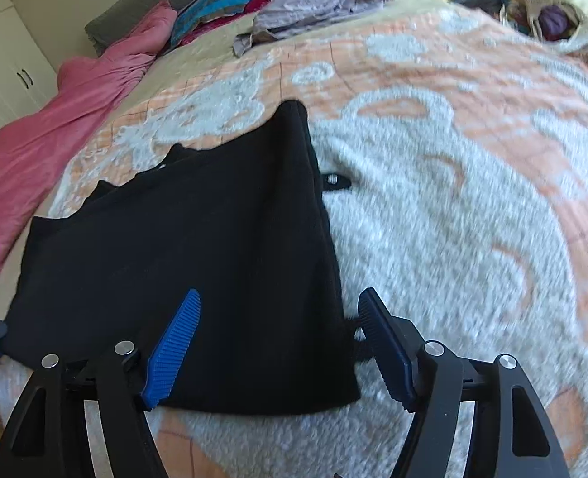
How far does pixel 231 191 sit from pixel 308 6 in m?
0.636

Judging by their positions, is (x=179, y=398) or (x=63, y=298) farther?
(x=63, y=298)

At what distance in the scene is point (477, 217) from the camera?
13.6 centimetres

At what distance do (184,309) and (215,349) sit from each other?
5.2 cm

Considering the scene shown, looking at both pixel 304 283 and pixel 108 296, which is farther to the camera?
pixel 108 296

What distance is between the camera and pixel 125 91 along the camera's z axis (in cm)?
87.0

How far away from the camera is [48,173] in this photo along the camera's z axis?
0.553m

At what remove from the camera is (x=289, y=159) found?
0.599 feet

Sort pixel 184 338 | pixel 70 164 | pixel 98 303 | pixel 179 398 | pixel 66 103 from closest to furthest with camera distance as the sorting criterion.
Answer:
1. pixel 184 338
2. pixel 179 398
3. pixel 98 303
4. pixel 70 164
5. pixel 66 103

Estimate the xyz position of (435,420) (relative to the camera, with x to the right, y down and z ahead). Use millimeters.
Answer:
(33, 42, 48)

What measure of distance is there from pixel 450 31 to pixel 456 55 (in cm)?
13.4

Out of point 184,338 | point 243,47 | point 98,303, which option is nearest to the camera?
point 184,338

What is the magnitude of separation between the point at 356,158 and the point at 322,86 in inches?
5.97

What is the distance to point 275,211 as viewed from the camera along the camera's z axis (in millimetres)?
166

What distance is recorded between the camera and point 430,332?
113 mm

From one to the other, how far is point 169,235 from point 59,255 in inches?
7.18

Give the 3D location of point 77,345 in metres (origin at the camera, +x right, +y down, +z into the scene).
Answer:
(-0.173, 0.090, 0.162)

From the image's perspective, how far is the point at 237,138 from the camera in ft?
0.764

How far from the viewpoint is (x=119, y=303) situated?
174 mm

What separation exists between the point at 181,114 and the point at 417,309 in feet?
1.428

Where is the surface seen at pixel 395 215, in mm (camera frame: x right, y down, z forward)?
(63, -14, 163)

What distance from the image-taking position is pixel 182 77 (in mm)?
624

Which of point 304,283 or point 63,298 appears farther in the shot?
point 63,298
